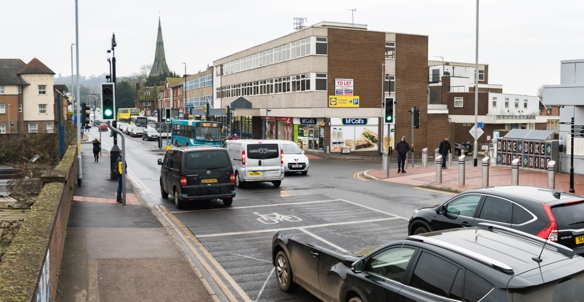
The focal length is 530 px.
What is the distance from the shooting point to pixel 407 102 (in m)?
48.0

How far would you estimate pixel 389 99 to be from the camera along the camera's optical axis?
81.7 feet

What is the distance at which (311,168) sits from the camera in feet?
103

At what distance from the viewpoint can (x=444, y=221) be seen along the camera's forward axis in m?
9.81

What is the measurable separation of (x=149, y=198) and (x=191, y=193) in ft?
11.5

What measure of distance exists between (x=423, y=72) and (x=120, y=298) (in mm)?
43996

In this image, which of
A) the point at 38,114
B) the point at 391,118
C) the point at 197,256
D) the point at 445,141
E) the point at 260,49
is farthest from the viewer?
the point at 38,114

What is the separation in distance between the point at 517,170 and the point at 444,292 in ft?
52.1

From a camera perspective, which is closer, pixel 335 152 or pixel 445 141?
pixel 445 141

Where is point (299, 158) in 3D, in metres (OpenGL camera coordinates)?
(0.39, -0.38, -26.73)

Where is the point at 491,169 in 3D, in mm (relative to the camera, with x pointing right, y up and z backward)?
(10019, -909, -26875)

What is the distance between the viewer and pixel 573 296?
4.55 metres

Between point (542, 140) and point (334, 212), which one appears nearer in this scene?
point (334, 212)

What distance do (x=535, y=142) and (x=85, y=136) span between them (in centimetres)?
6162

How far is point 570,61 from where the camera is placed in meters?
22.8

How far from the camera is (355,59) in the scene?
45.8 metres

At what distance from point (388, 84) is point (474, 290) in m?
42.6

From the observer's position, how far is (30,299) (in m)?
4.61

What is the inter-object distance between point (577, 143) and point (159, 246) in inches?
766

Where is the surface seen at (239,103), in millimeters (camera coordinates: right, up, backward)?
(-5715, 5173, -58500)

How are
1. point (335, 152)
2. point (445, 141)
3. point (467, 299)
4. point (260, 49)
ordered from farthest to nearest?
1. point (260, 49)
2. point (335, 152)
3. point (445, 141)
4. point (467, 299)

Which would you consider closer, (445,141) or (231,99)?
(445,141)

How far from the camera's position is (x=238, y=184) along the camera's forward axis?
21.7 metres
